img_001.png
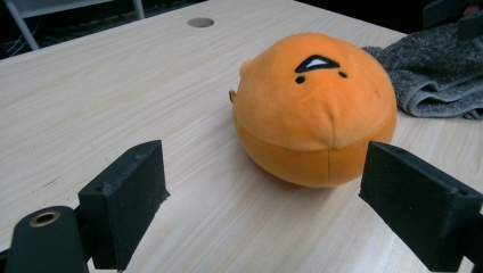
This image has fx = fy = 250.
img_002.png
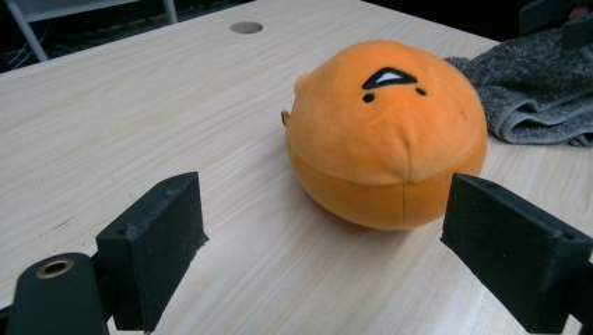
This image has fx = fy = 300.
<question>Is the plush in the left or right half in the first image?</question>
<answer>right</answer>
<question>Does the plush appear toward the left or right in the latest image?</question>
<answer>right</answer>
